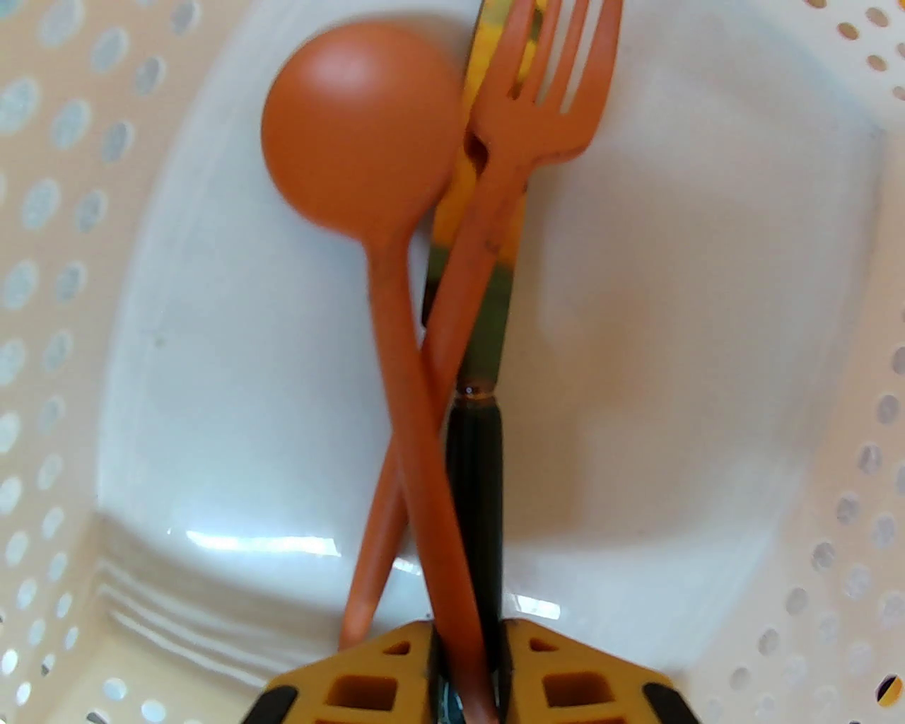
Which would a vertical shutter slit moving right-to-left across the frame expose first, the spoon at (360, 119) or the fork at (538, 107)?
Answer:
the fork
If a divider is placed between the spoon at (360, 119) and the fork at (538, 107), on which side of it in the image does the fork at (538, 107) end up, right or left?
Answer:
right
